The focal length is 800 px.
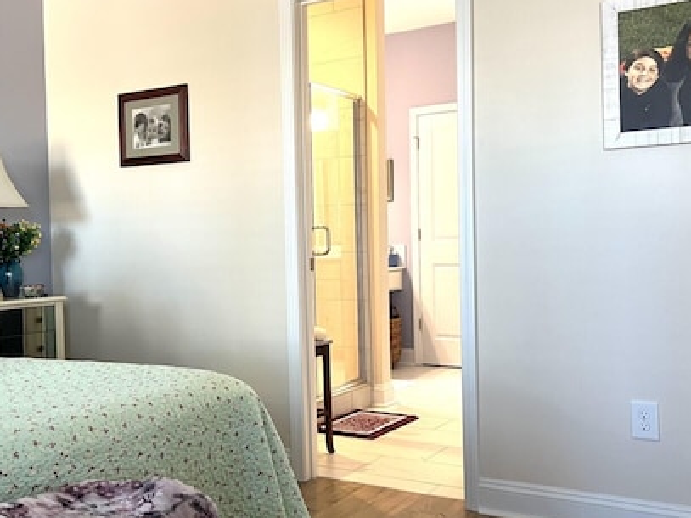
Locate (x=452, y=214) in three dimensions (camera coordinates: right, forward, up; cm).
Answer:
(87, 665, 36)

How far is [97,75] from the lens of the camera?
12.9 feet

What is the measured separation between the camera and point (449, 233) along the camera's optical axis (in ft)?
22.0

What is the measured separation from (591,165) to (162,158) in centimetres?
194

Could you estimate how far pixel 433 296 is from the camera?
22.2ft

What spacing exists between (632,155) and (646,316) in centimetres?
54

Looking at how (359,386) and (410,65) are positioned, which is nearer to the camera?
(359,386)

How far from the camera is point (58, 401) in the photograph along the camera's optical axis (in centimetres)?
182

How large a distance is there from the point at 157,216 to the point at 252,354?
831mm

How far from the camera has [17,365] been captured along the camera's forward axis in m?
2.38

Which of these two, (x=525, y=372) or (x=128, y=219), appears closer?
(x=525, y=372)

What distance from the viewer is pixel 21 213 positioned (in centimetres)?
395

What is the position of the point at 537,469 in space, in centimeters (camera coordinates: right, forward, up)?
(69, 294, -76)

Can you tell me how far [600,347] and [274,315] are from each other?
1347 millimetres

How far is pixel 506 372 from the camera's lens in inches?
117

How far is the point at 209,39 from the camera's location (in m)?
3.58

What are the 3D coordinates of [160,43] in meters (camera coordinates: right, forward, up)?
(-0.88, 3.72, 1.02)

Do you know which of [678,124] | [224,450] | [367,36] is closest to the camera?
[224,450]

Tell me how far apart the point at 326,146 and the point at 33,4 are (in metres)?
1.79

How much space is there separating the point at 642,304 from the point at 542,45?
3.14ft

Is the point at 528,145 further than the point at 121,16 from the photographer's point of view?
No

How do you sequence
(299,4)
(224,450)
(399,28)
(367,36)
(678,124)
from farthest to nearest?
(399,28), (367,36), (299,4), (678,124), (224,450)

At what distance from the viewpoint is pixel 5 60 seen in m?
3.89
